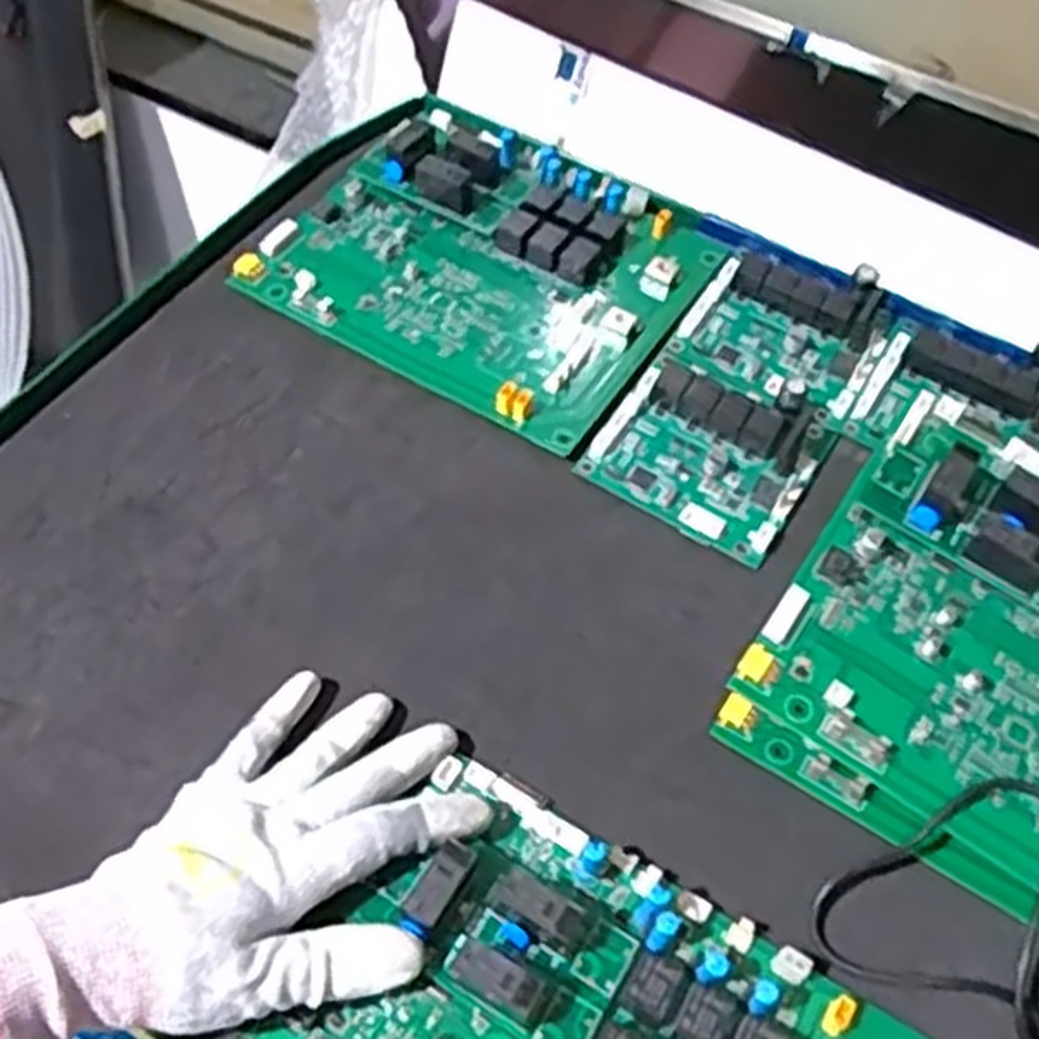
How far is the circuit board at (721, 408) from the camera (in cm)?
53.4
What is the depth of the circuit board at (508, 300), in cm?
56.9
